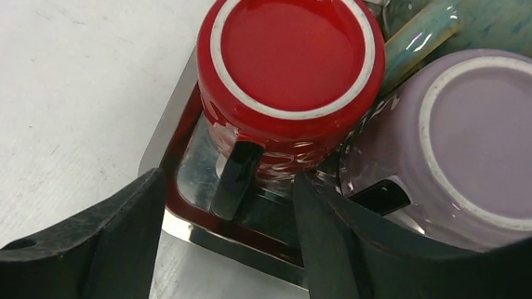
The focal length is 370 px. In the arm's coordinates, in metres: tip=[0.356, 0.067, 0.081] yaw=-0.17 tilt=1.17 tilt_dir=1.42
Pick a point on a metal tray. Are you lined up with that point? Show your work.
Metal tray: at (260, 240)
Going straight down, the gripper lands at: (231, 184)
Gap right in the picture ≈ 0.015 m
Gap up in the picture ≈ -0.023 m
Picture right, in the arm's axes = (cos(yaw), sin(yaw)) = (cos(-0.17), sin(-0.17)) = (0.986, -0.169)
Picture up, in the arm's axes = (-sin(yaw), cos(yaw)) = (0.169, 0.986)
Move = gap right * picture right + gap up * picture up = 0.015 * (0.986, -0.169) + (-0.023) * (0.169, 0.986) = (0.011, -0.025) m
Target = tip + move = (0.356, 0.067) + (0.011, -0.025) = (0.367, 0.042) m
Length of the move = sqrt(0.011^2 + (-0.025)^2) = 0.027 m
Lined up (within 0.02 m)? 0.027 >= 0.02, so no
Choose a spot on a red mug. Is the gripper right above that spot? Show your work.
Red mug: at (289, 52)
Going straight down, the gripper lands at: (231, 184)
Gap right in the picture ≈ 0.026 m
Gap up in the picture ≈ 0.051 m
Picture right, in the arm's axes = (cos(yaw), sin(yaw)) = (cos(-0.17), sin(-0.17)) = (0.986, -0.169)
Picture up, in the arm's axes = (-sin(yaw), cos(yaw)) = (0.169, 0.986)
Move = gap right * picture right + gap up * picture up = 0.026 * (0.986, -0.169) + 0.051 * (0.169, 0.986) = (0.034, 0.046) m
Target = tip + move = (0.356, 0.067) + (0.034, 0.046) = (0.390, 0.113) m
Length of the move = sqrt(0.034^2 + 0.046^2) = 0.057 m
Lined up (within 0.02 m)? 0.057 >= 0.02, so no
